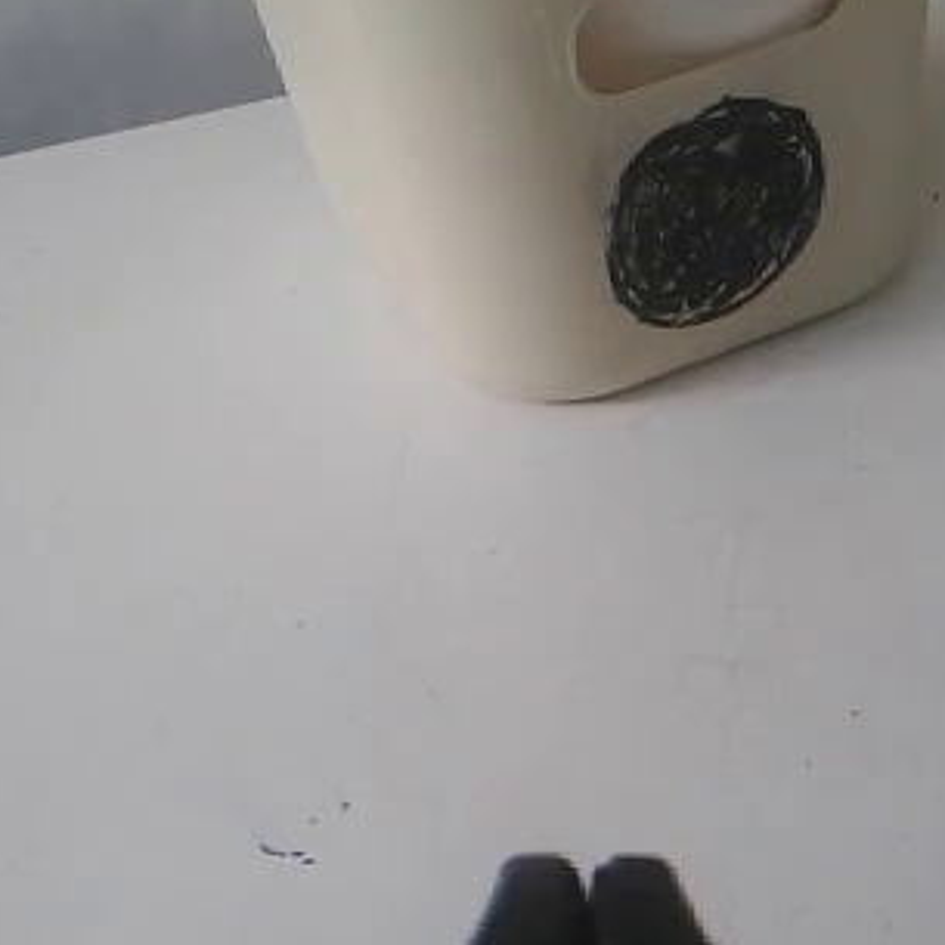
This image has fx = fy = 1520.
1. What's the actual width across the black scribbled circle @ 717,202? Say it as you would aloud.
Sixty-eight millimetres.
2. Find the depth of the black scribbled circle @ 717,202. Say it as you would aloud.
Four hundred nineteen millimetres.
